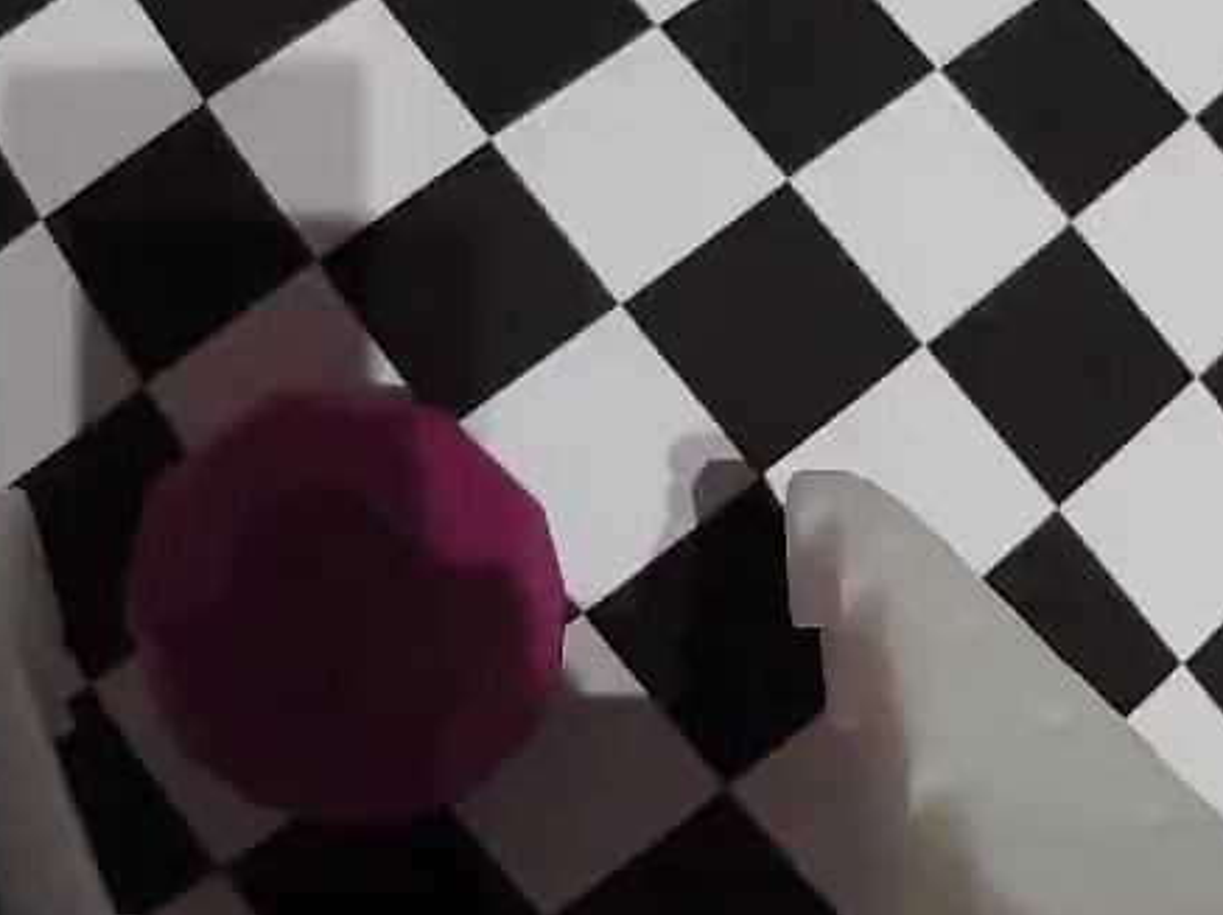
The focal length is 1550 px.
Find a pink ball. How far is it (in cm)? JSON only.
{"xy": [342, 575], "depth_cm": 10.6}
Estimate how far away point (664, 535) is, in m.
0.135
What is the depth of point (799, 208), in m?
0.147
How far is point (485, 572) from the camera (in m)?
0.109
